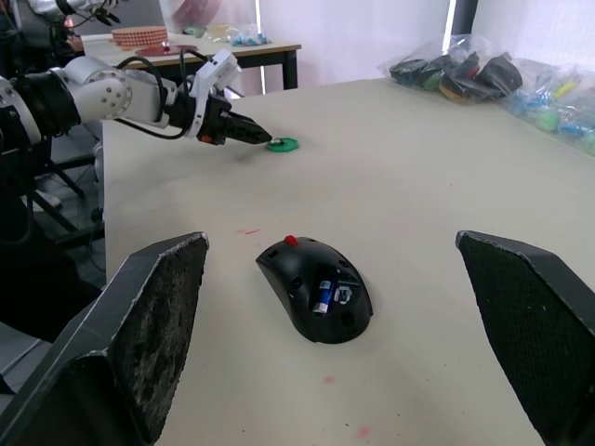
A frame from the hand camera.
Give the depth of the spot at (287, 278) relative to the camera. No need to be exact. The depth is 0.27 meters.
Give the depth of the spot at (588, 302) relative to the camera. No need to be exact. The depth is 0.06 meters.
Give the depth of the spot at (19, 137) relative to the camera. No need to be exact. The depth is 0.36 meters.
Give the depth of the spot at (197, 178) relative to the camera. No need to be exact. The depth is 0.46 meters.
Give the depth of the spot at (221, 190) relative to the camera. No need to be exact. The depth is 0.43 meters.
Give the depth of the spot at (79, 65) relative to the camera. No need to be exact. The depth is 0.39 meters.
